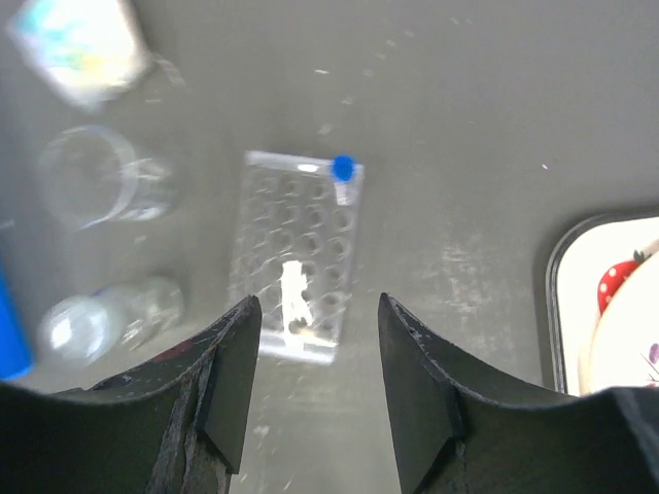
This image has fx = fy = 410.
Prompt: With y growing downward, would a filter keeping objects whose y is smaller than the y of the white squeeze bottle at (x=125, y=314) keep the blue cap at (x=344, y=167)?
Response: yes

Prompt: After rotating the image 180 degrees, would the white squeeze bottle at (x=125, y=314) be shown lower than the blue cap at (x=344, y=167)?
Response: no

Prompt: To avoid crossing, the arm entering from the image's left edge should take which object, the white squeeze bottle at (x=125, y=314) or the blue cap at (x=344, y=167)?
Response: the white squeeze bottle

Prompt: If the blue cap at (x=344, y=167) and the white squeeze bottle at (x=125, y=314) were both pushed leftward across the camera's view, which of the blue cap at (x=344, y=167) or the white squeeze bottle at (x=125, y=314) would be in the lead?
Response: the white squeeze bottle

